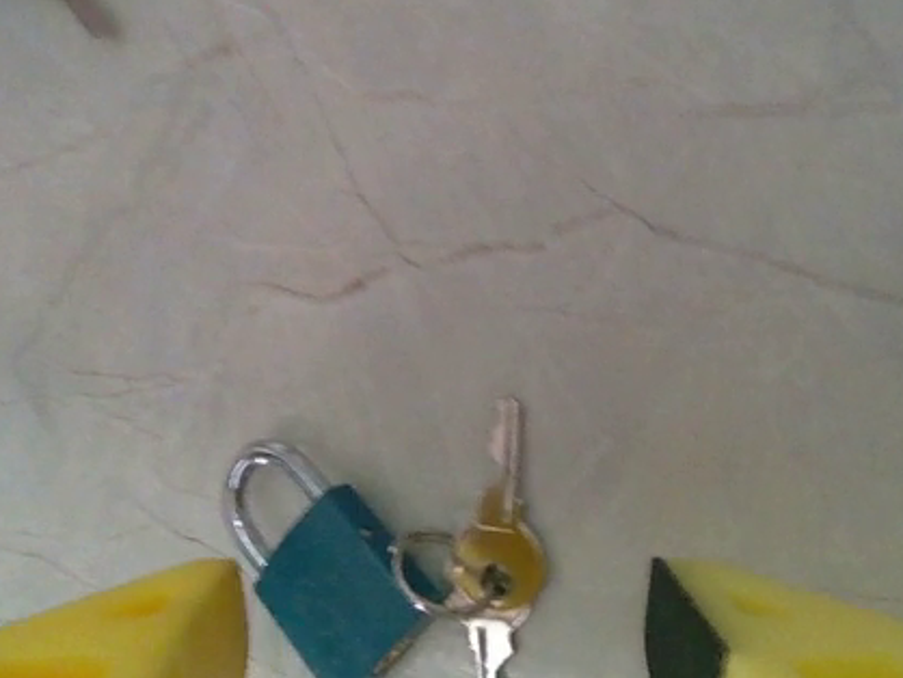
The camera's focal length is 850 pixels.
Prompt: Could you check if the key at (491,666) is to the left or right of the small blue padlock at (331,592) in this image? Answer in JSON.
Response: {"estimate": "right"}

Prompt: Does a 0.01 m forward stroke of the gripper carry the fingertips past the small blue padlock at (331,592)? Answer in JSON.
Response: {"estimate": false}

